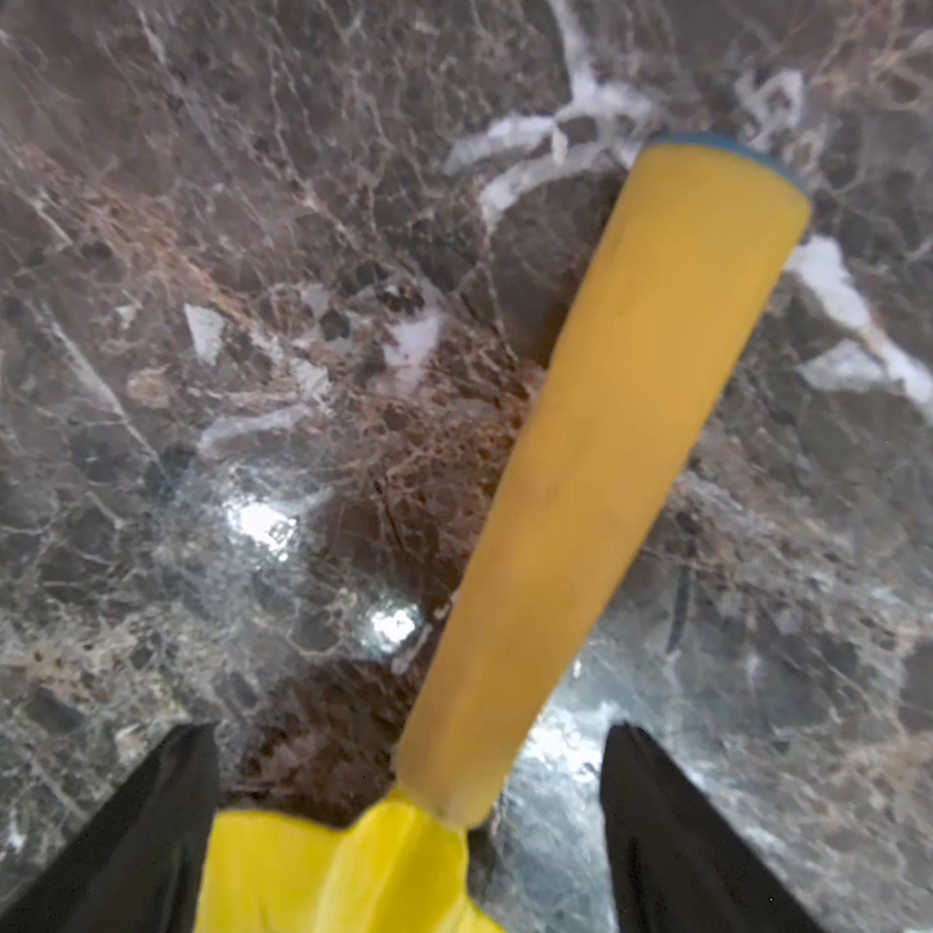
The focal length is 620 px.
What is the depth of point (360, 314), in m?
0.114
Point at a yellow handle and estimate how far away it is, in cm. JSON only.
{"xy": [710, 215], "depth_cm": 8.3}
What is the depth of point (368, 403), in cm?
11.6
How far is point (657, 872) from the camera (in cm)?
7.8
